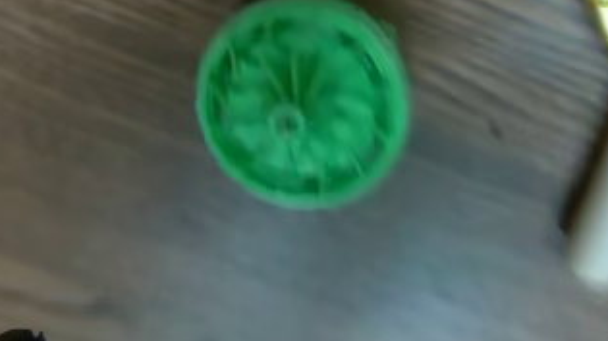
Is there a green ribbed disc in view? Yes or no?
yes
